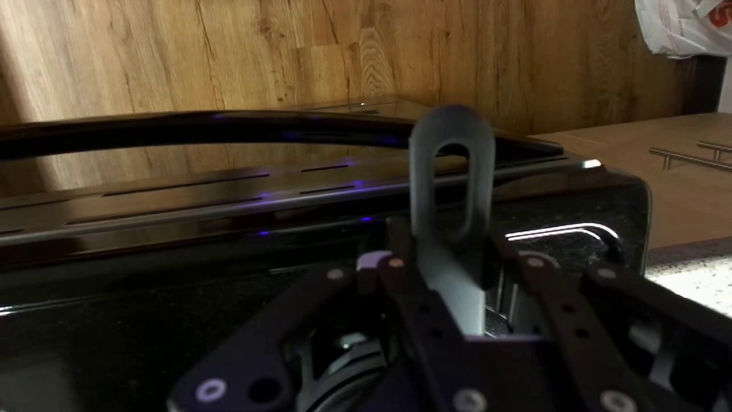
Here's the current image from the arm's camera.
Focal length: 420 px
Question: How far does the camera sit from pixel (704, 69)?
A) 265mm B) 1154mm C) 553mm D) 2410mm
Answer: B

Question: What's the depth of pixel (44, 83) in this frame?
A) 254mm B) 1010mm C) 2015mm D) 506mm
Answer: B

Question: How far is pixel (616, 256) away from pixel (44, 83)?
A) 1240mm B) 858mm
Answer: A

